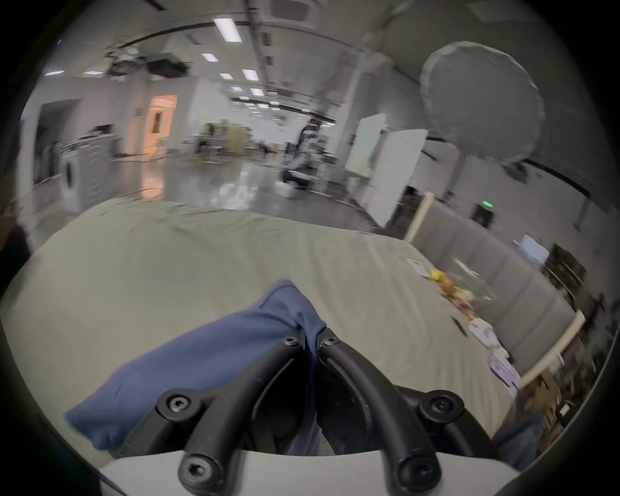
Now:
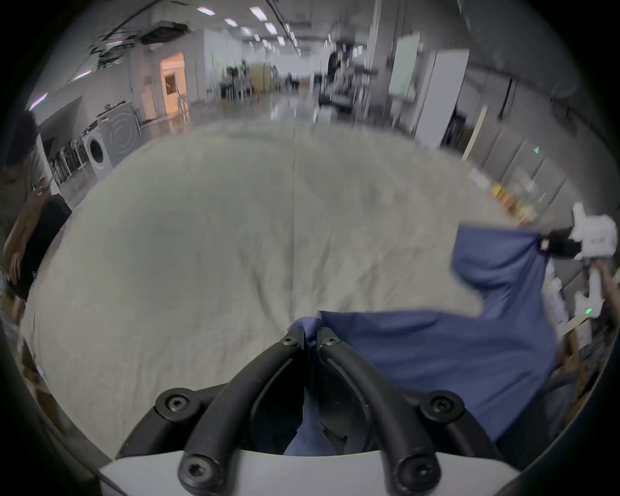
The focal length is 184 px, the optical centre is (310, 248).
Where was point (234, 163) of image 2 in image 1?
[157, 277]
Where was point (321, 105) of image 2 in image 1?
[284, 178]
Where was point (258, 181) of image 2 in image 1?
[170, 308]
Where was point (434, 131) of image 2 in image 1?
[386, 209]
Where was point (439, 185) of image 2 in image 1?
[357, 301]
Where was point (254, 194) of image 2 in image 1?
[163, 323]
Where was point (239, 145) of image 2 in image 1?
[168, 249]
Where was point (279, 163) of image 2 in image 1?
[193, 286]
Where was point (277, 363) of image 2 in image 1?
on the gripper
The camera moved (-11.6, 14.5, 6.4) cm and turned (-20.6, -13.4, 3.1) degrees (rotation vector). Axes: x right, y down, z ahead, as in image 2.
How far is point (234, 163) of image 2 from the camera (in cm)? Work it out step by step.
Match in image 1: (157, 277)
Lens distortion: too large to triangulate
Estimated depth ≈ 38.2 cm
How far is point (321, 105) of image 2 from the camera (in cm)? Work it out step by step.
Match in image 1: (284, 178)
Lens distortion: too large to triangulate
Estimated depth ≈ 289.9 cm
